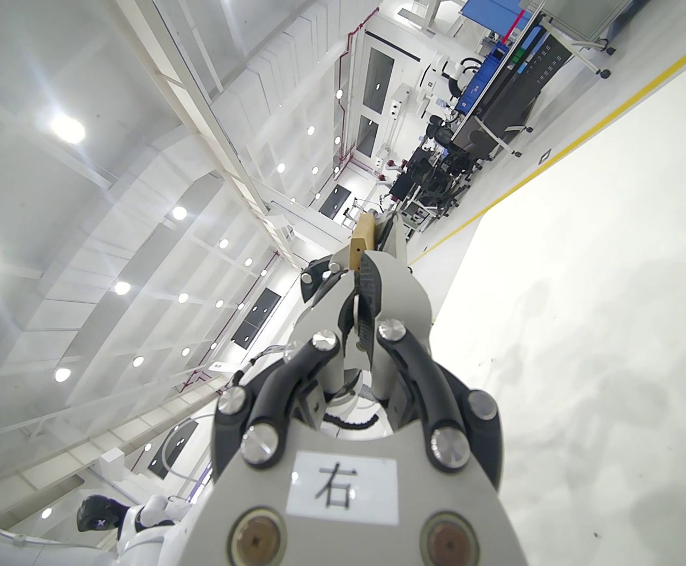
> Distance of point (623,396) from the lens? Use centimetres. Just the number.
16.3
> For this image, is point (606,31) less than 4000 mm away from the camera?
Yep.
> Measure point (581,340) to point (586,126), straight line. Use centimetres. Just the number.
240.4
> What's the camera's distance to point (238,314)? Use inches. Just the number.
252.5
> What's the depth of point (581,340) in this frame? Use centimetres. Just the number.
21.7
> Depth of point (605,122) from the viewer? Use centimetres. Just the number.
154.8
